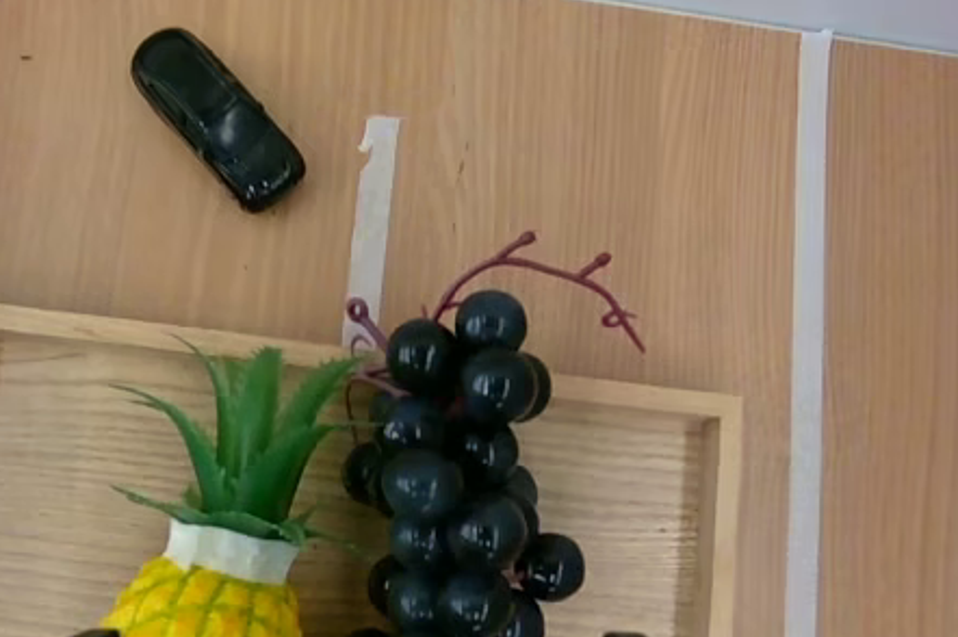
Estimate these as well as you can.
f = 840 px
Operator: Does the small black toy car measure under 53 millimeters across?
a) Yes
b) No
Robot: a
Operator: If the robot picked up the wooden tray @ (14,549), which horizontal direction would it need to carry it to reach the small black toy car?
a) right
b) left
Robot: a
Operator: Someone wants to drag the toy pineapple to the wooden tray @ (14,549). Do they drag it right or left in the picture?
a) right
b) left
Robot: b
Operator: which way does the toy pineapple move in the image to get to the small black toy car, up or down?
a) up
b) down
Robot: a
Operator: What vertical direction in the picture is the wooden tray @ (14,549) from the small black toy car, up or down?
a) up
b) down
Robot: b
